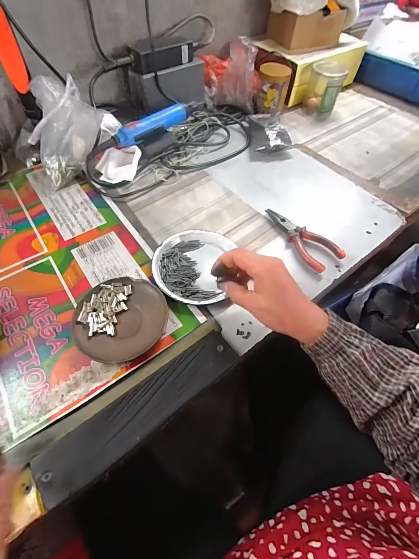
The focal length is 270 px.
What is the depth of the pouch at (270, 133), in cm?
60.7
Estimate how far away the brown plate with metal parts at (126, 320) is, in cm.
34.5
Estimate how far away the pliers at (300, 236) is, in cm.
44.3
